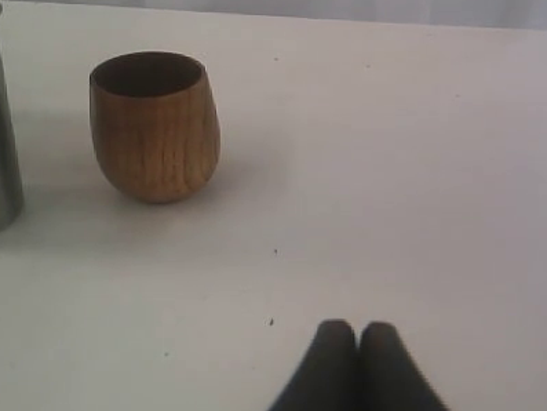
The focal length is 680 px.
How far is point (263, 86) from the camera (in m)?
0.61
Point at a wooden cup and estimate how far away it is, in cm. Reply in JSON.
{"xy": [155, 128], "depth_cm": 41.9}
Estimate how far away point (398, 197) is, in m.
0.48
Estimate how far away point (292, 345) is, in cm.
35.7
